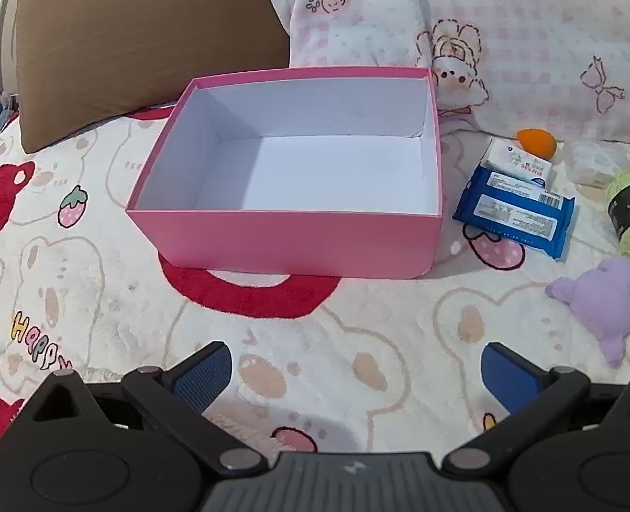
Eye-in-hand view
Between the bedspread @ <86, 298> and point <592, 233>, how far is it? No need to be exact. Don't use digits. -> Sixty-one centimetres
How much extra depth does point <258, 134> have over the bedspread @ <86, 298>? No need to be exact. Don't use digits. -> Eight centimetres
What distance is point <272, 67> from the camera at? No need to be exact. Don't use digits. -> Fifty-five centimetres
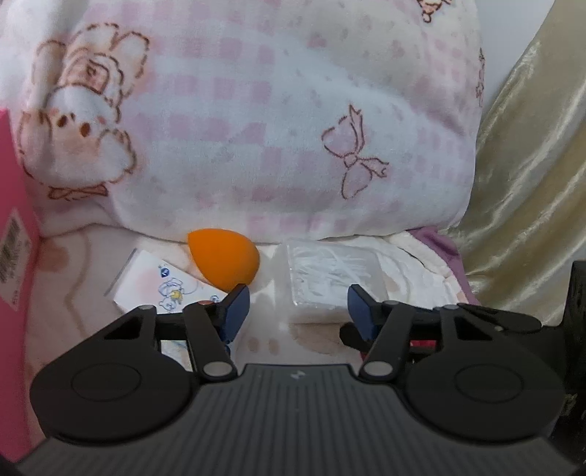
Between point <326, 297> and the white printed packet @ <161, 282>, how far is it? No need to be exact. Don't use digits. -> Twelve centimetres
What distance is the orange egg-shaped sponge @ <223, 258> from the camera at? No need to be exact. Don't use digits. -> Eighteen centimetres
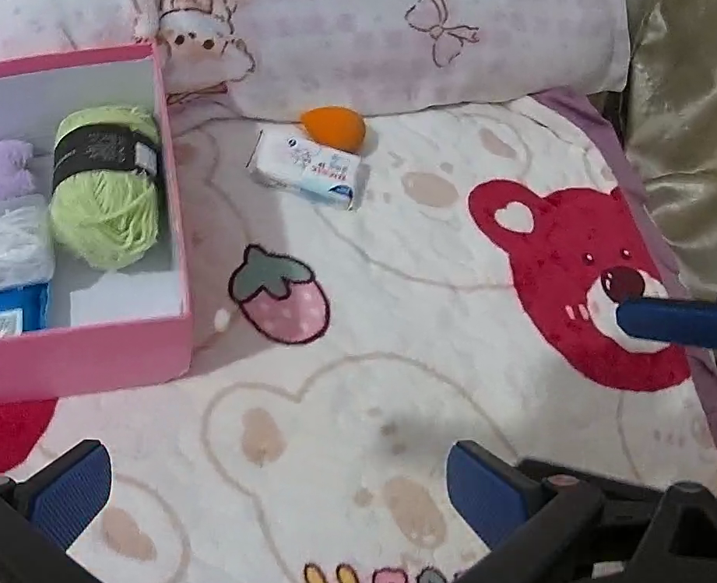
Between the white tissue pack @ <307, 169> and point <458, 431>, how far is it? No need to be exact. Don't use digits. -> Twenty-three centimetres
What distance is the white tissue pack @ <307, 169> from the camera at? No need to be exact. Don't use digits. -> Forty-five centimetres
